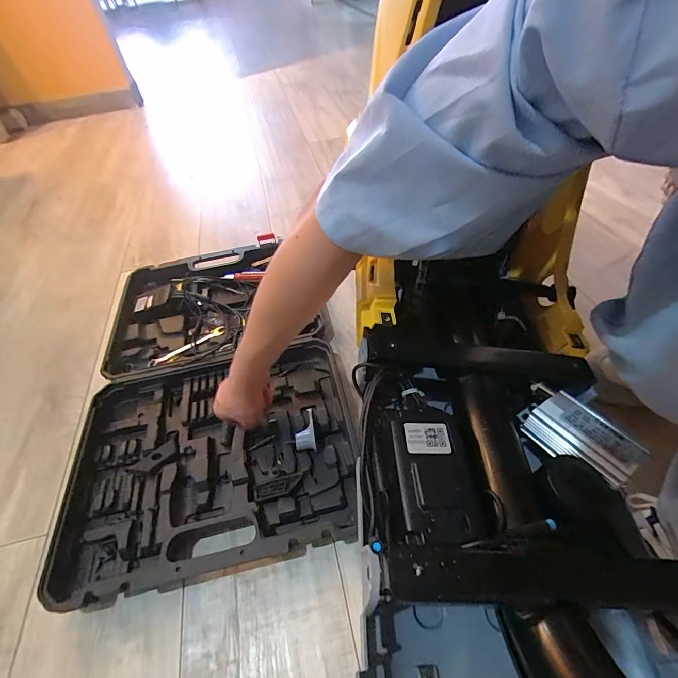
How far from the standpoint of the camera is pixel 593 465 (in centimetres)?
29.6

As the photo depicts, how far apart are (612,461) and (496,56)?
30.2cm

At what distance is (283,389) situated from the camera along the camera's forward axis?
24.72 inches

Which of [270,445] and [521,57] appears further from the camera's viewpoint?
[270,445]

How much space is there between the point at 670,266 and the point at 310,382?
491 mm

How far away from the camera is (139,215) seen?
108.9cm

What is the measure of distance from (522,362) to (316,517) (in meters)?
0.335

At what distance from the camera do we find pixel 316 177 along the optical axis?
1.342m

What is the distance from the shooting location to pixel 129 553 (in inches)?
18.84

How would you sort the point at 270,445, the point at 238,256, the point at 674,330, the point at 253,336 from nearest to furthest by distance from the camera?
the point at 674,330 → the point at 253,336 → the point at 270,445 → the point at 238,256

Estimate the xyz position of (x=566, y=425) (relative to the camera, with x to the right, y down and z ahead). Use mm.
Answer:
(201, 76, 319)

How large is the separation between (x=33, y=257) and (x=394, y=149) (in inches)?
43.11

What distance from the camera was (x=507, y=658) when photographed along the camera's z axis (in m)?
0.266

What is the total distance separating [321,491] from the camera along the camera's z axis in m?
0.511

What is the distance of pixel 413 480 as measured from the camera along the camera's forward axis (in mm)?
267

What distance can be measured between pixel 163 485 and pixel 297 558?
218 millimetres

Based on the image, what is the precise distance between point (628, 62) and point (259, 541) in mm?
513

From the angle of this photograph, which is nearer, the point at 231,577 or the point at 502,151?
the point at 502,151

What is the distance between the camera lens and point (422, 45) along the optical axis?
22.5 cm

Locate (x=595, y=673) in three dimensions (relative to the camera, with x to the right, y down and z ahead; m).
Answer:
(0.134, 0.174, 0.188)

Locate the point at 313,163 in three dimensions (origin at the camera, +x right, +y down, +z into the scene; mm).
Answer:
(-95, -652, 1341)

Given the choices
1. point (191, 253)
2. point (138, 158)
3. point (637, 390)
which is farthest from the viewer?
point (138, 158)

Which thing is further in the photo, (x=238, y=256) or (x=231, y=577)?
(x=238, y=256)
